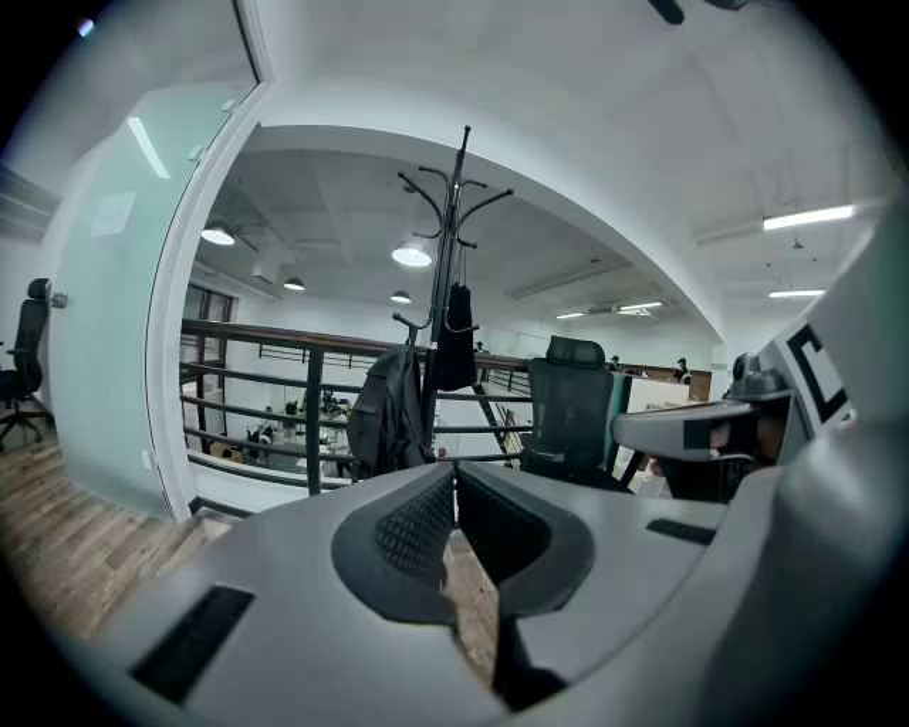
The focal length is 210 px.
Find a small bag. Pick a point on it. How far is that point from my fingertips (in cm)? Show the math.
Where the fingertips would meet: pixel (465, 458), depth ≈ 11.0 cm
Small bag: pixel (455, 337), depth ≈ 64.7 cm
Forward = object depth - fingertip depth = 64.7 - 11.0 = 53.7 cm
Right of the fingertips ≈ 0.6 cm
Down from the fingertips ≈ -12.2 cm
Straight-line distance = √(forward² + right² + down²) = √(53.7² + 0.6² + (-12.2)²) = 55.1 cm
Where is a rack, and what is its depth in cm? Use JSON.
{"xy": [446, 267], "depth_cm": 63.3}
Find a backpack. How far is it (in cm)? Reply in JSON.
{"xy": [389, 411], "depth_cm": 48.0}
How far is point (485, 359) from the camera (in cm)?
110.8
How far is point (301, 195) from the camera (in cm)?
246.4
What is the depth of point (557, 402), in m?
1.05
